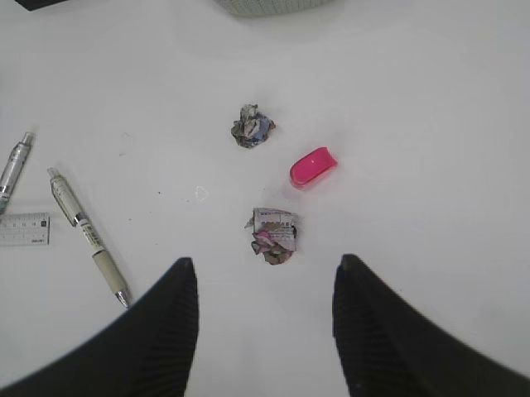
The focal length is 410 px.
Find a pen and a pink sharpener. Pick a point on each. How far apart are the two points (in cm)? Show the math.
Pen: at (87, 236), depth: about 36.2 cm
Pink sharpener: at (312, 165), depth: about 31.1 cm
Gap across the image: about 20.3 cm
Depth gap = 36.2 - 31.1 = 5.1 cm
Distance = sqrt(gap across the image^2 + depth gap^2) = sqrt(20.3^2 + 5.1^2) = 20.9 cm
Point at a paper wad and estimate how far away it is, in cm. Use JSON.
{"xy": [273, 234], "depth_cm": 31.4}
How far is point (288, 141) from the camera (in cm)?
35.3
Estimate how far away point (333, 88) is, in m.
0.35
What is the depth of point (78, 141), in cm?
38.7
